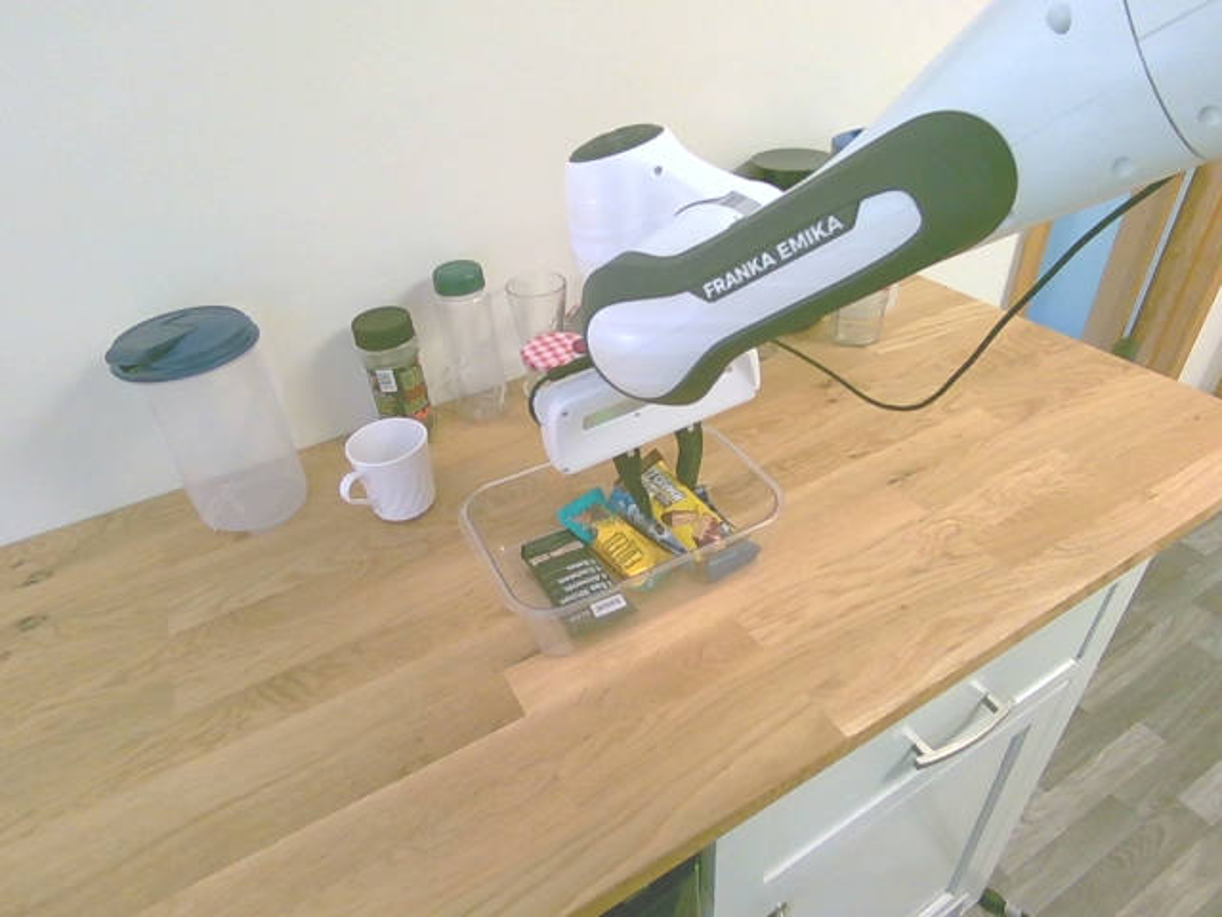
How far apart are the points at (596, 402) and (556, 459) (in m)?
0.060
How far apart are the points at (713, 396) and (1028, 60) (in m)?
0.380
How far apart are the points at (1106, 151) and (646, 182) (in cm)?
26.5
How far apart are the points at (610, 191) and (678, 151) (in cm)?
5.2
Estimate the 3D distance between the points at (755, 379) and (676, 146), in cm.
22.9
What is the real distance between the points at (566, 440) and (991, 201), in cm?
37.3
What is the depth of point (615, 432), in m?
0.633
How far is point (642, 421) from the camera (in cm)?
63.8
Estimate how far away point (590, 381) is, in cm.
60.7
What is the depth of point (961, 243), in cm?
32.6
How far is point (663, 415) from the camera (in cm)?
64.4
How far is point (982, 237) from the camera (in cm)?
32.9
